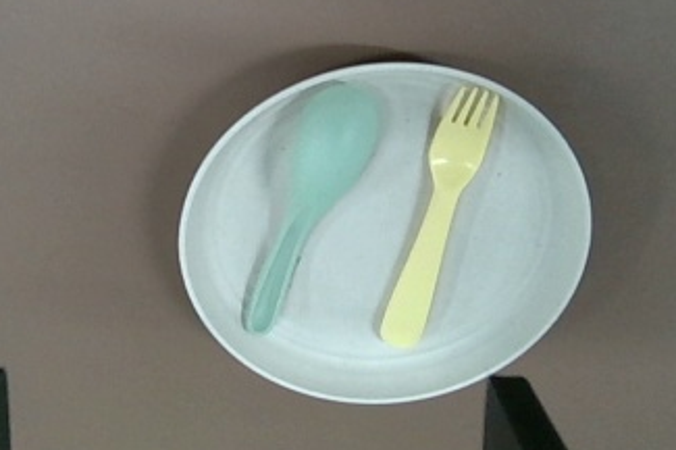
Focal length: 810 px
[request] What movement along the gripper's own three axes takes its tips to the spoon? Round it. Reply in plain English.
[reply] About 1 inch to the right, 1 inch up and 8 inches forward.
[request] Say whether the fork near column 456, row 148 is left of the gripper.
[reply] no
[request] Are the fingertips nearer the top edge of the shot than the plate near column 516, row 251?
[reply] No.
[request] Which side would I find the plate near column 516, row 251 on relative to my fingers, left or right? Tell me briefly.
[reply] I'd say right.
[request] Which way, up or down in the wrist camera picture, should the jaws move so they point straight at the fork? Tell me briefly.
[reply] Up, toward the fork.
